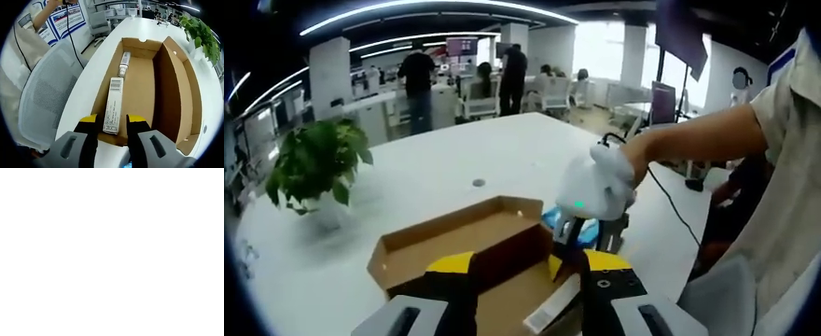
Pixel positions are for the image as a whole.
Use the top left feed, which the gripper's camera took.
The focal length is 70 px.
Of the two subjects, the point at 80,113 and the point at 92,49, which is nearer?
the point at 80,113

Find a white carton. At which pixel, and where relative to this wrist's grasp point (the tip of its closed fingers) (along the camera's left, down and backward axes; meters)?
[114,105], offset (0.008, -0.013, -0.006)

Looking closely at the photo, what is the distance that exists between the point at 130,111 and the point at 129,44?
22.4cm

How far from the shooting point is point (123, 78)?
0.226 m

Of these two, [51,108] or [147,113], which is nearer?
[147,113]

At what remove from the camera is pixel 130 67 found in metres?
0.255

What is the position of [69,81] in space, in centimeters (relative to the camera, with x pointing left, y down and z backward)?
(18.1, -0.4, -27.1)

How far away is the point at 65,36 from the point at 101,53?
4.825ft

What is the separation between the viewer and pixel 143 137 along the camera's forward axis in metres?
0.049

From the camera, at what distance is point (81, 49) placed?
5.600 feet

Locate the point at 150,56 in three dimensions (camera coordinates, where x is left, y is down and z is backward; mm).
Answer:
(-151, -105, -251)

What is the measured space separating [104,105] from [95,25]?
2.209 metres

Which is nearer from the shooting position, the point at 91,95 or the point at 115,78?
the point at 115,78

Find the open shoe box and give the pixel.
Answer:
[140,84]

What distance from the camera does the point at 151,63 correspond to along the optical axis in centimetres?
25.2

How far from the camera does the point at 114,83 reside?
165 mm

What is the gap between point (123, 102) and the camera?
195 mm

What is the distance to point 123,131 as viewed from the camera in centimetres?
15.3

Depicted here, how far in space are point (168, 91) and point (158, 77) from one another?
0.080 meters
